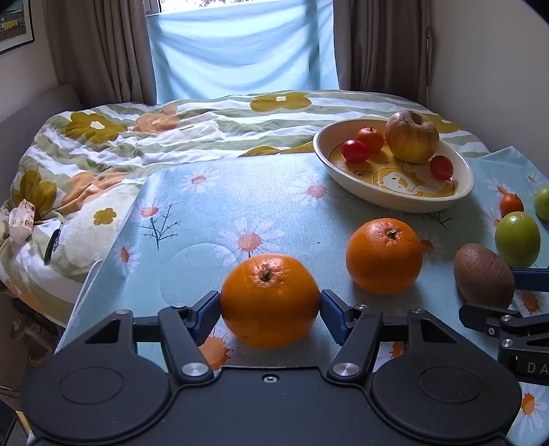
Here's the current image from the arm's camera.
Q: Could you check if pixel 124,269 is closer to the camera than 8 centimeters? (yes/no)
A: No
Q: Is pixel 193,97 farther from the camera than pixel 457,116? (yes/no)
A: Yes
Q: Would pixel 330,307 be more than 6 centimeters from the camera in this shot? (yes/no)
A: Yes
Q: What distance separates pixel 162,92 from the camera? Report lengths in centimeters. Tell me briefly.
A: I'd say 133.3 centimeters.
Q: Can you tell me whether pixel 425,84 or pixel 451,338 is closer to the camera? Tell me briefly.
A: The closer one is pixel 451,338.
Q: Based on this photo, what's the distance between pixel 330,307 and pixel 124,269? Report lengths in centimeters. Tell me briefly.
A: 18.3 centimeters
